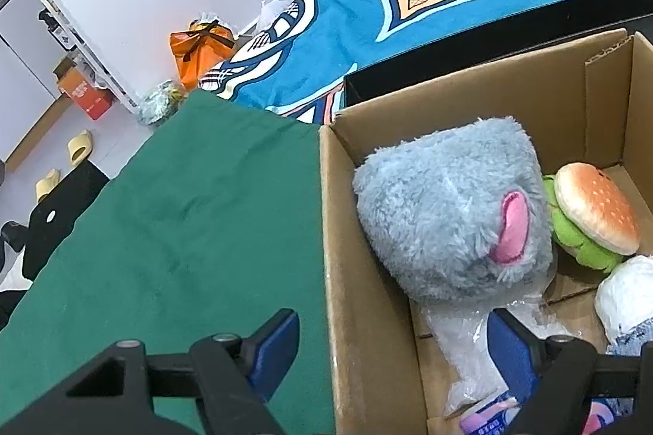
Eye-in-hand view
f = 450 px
[request] Which horizontal direction should the burger toy be moved so that it is in the centre of the image, not off to one side?
[reply] left
[request] Does the grey plush measure less than 100 mm in width? (yes/no)
[reply] yes
[request] right or left: where does the white roll have to go to get to the grey plush?
[reply] left
[request] To land on the burger toy, should the white roll move up or down on screen?
[reply] up
[request] On the screen, to get to the white roll, which vertical direction does the grey plush need to take?
[reply] down
